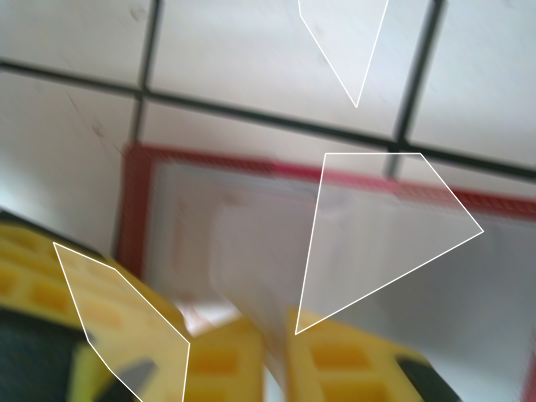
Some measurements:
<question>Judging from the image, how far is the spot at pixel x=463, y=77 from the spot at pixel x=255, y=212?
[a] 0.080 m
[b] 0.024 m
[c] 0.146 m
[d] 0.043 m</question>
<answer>[a] 0.080 m</answer>
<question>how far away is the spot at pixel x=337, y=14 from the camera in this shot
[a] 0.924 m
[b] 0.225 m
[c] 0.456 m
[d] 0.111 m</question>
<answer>[d] 0.111 m</answer>
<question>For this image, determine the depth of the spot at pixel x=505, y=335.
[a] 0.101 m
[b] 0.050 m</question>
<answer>[a] 0.101 m</answer>
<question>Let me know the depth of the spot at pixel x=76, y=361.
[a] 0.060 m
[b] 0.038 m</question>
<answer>[a] 0.060 m</answer>
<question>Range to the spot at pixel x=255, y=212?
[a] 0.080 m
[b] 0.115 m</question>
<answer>[b] 0.115 m</answer>
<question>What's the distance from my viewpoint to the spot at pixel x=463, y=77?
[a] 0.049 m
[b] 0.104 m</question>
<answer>[b] 0.104 m</answer>
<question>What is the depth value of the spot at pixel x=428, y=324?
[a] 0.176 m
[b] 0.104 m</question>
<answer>[b] 0.104 m</answer>
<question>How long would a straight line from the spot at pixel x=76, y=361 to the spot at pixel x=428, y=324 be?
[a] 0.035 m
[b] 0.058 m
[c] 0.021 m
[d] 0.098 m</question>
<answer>[d] 0.098 m</answer>
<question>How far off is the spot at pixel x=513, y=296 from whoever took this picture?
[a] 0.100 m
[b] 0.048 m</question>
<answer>[a] 0.100 m</answer>
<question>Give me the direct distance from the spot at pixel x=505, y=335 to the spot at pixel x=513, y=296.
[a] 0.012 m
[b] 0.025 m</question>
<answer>[a] 0.012 m</answer>
